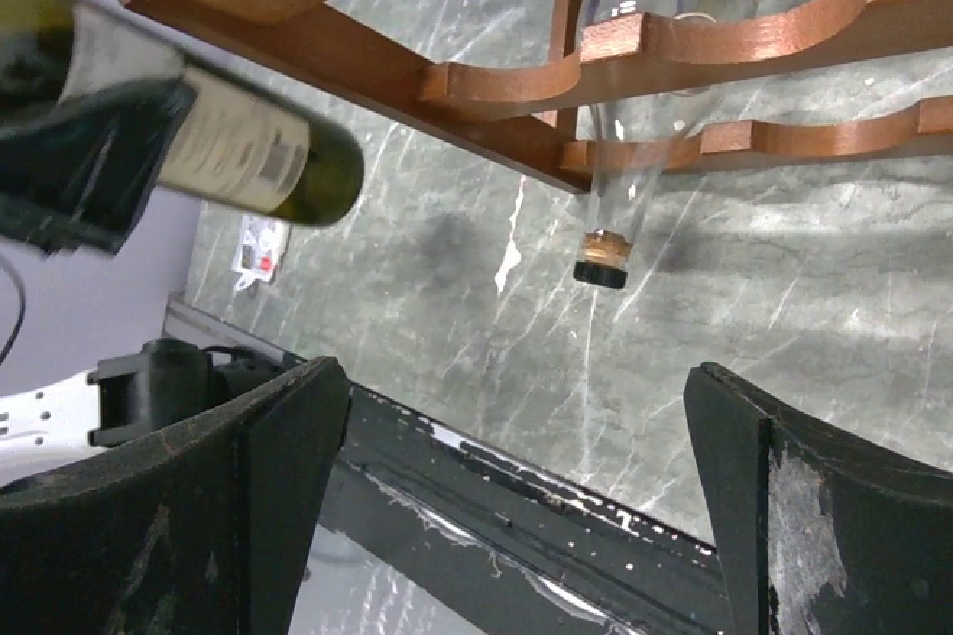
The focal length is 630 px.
### Is the gripper's aim off the rack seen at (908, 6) by no more than 0.05 meters? Return a boolean.
False

### so is the black cap seen at (597, 274) left of the tool tip or what
Return a boolean.
False

### What side-to-side motion aligns the claw with the bottle seen at (23, 49)? Use m.
0.198 meters left

### How far ahead of the fingertips, along the gripper's axis, is the black cap seen at (597, 274)? Use m.
0.138 meters

### Along the approach vector, what's the offset from the TCP to the rack? Use m.
0.089 meters

